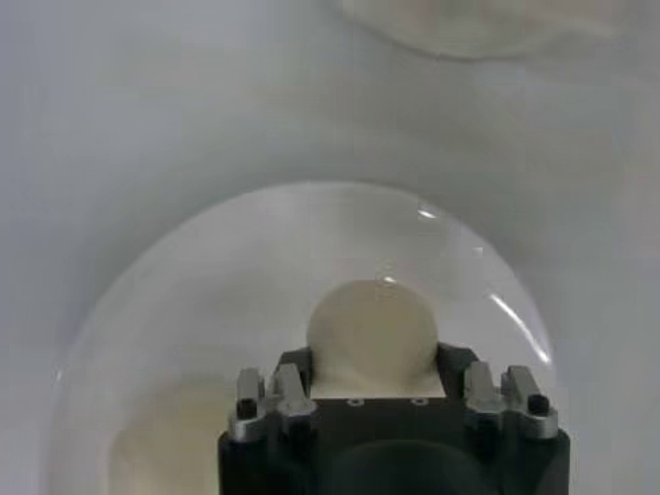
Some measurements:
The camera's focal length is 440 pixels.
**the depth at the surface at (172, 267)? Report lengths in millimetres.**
251 millimetres.

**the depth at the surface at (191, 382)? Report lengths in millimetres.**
259 millimetres.

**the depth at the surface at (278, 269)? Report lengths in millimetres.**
265 millimetres.

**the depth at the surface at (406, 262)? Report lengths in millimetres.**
275 millimetres.

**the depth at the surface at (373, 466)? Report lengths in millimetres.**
127 millimetres.

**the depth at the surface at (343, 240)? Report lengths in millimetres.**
268 millimetres.

